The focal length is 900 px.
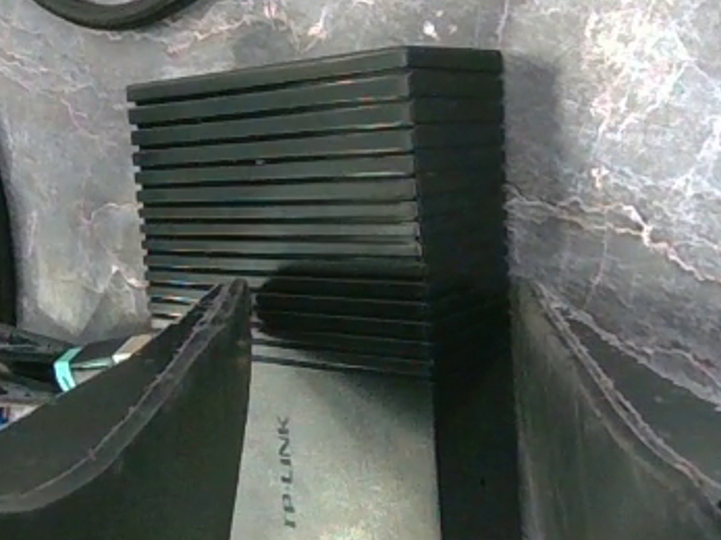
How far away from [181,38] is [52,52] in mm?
49

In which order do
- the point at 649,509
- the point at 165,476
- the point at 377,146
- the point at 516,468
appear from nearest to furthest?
the point at 649,509 < the point at 165,476 < the point at 377,146 < the point at 516,468

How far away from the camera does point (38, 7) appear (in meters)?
0.229

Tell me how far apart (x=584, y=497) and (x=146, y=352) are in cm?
5.4

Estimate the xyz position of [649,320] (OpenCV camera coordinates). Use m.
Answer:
(0.046, 0.008, 0.141)

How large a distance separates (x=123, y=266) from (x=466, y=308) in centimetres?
10.7

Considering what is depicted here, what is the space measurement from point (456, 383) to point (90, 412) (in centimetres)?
6.4

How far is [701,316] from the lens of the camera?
136mm

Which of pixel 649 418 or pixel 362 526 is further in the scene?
pixel 362 526

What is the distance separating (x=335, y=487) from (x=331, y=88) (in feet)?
0.213

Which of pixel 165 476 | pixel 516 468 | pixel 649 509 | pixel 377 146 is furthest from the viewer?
pixel 516 468

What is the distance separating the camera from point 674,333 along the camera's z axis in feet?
0.457

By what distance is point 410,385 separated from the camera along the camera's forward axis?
0.455ft

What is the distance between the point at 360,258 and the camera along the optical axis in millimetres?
140

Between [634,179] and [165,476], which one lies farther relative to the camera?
[634,179]

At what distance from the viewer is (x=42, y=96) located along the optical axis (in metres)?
0.231

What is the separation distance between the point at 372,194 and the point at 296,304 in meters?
0.025

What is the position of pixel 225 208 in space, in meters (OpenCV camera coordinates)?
(-0.023, -0.011, 0.156)

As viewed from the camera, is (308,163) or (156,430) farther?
(308,163)

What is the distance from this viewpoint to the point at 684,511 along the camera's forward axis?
0.064m

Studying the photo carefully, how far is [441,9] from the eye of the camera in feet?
0.512

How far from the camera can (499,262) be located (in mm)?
151

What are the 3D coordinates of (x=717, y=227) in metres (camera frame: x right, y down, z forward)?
(0.054, -0.006, 0.133)
